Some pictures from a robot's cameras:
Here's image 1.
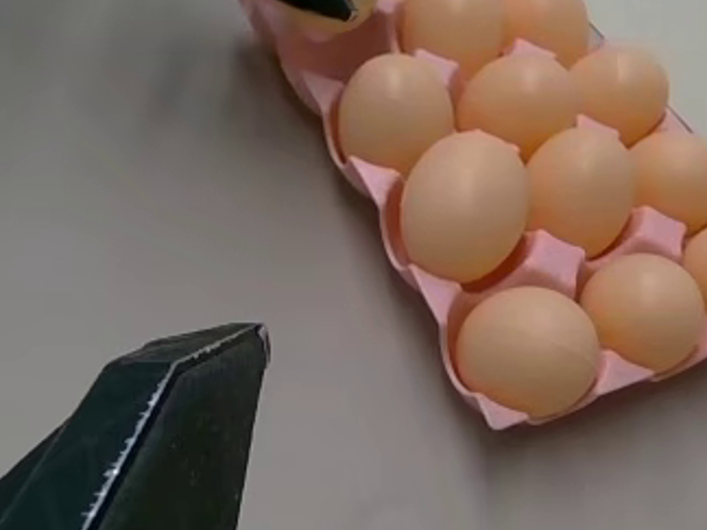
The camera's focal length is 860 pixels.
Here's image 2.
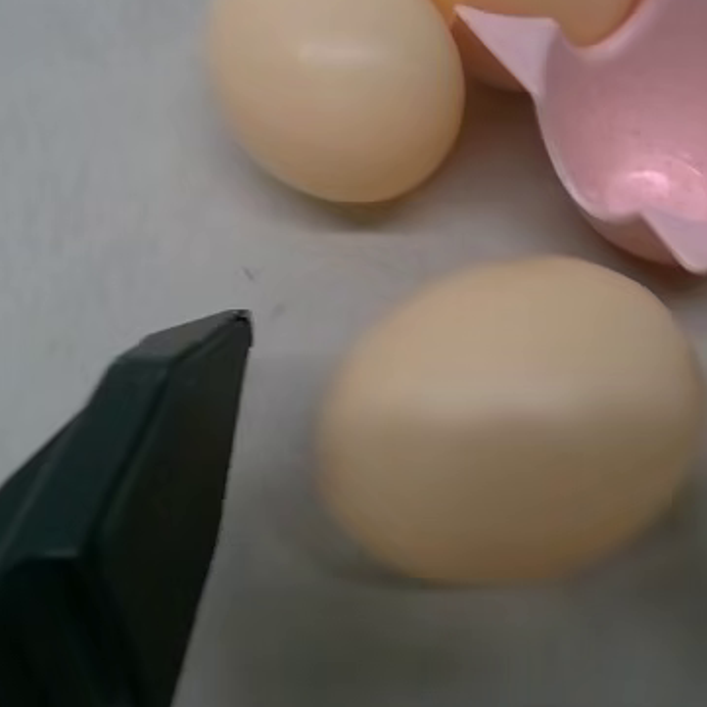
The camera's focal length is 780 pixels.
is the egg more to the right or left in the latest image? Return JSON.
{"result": "right"}
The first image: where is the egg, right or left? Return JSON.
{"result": "right"}
